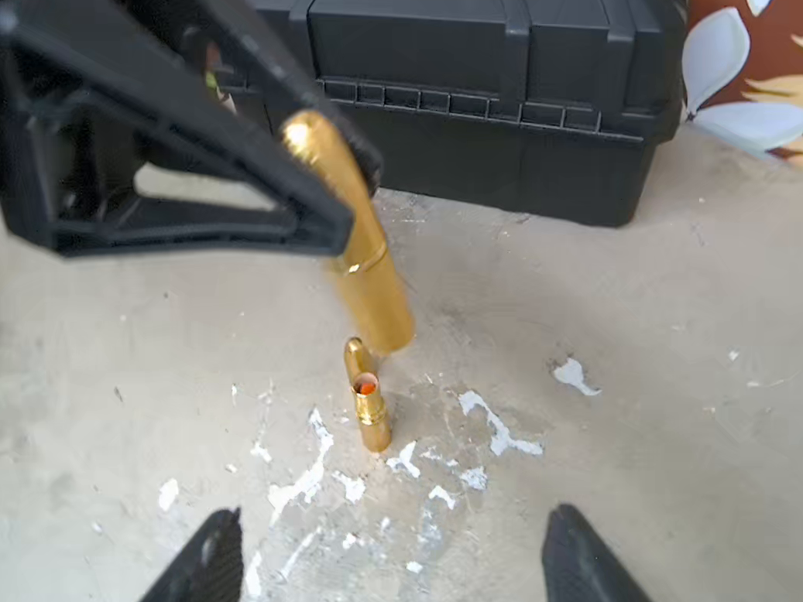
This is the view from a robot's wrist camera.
**Question:** What is the up/down distance the TCP must travel in the tool frame to align with the small gold tube at 364,271 (mm)? Return JSON. Count down as positive.
**Answer:** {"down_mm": -16}

**Question:** How far ahead, along the approach direction, is the small gold tube at 364,271 from the gripper fingers (mm)? Return JSON.
**Answer:** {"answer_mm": 63}

**Question:** How far is the small gold tube at 364,271 laterally from where the fingertips are (mm)? Return JSON. Use signs: + is right.
**Answer:** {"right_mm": -8}

